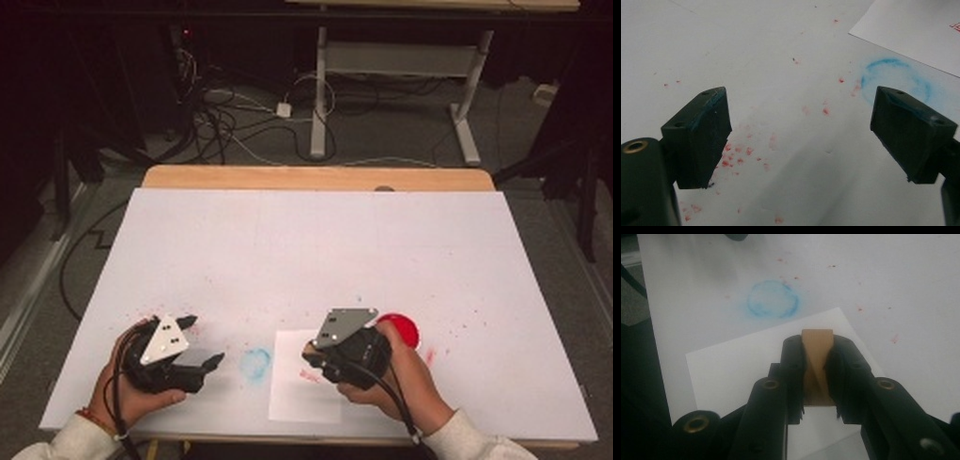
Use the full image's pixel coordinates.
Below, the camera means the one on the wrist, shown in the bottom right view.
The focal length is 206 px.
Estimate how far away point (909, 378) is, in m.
0.176
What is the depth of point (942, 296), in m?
0.221
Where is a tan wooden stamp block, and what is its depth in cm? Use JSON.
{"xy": [816, 369], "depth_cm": 9.3}
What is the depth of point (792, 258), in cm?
22.2
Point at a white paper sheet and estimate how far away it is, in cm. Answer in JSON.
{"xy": [737, 370], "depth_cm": 16.4}
